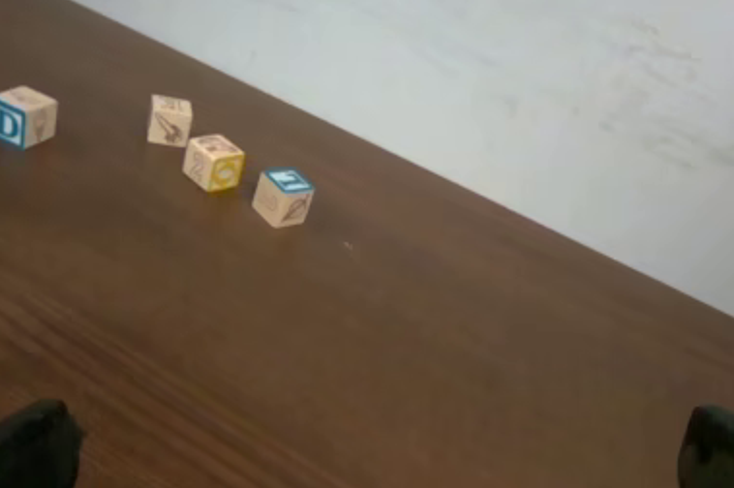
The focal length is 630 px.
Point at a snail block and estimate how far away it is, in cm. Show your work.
Location: (22, 107)
Edge pixels: (23, 88), (23, 148)
Apparent size = 148 - 88 = 60 px
True size: about 4.3 cm
Depth = focal length * true size / apparent size = 630 * 4.3 / 60 = 45.1 cm
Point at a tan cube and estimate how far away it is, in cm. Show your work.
Location: (285, 188)
Edge pixels: (274, 224), (292, 169)
Apparent size = sqrt((292 - 274)^2 + (224 - 169)^2) = 58 px
True size: about 4.3 cm
Depth = focal length * true size / apparent size = 630 * 4.3 / 58 = 46.7 cm
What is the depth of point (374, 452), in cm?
31.7
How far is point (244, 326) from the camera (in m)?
0.362
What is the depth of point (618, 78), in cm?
55.4
